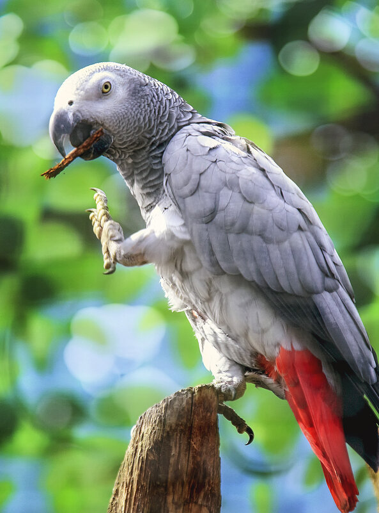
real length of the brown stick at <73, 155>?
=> ~40 mm
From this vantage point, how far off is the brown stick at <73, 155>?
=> ~410 mm
